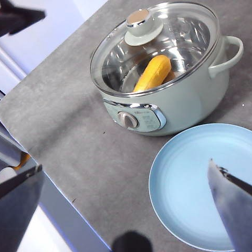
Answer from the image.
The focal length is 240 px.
Depth-wise, the steamer at <192, 100> or the corn at <151, 73>: which comes first?
steamer
Estimate the camera's range to the point at <180, 89>. Measure in cm. Leave out the unit.
35.5
What distance is there between the corn at <151, 73> and the steamer at <192, 100>, in cm? Leave out the unit.
11.6
depth check: the point at <196, 124> vs the point at <123, 84>, which is farther
point at <123, 84>
How far does the camera sit from the point at <155, 84>, in cm? Leave out the unit.
45.8
depth from camera for the point at <149, 126>
Measure in cm. Leave out the unit.
40.6
how far apart the point at <196, 124> and the point at <180, 89>
Measure in cm. Leave out the unit.
10.0
From the camera's point of view, is the point at <154, 73> more than 88 centimeters away?
No.
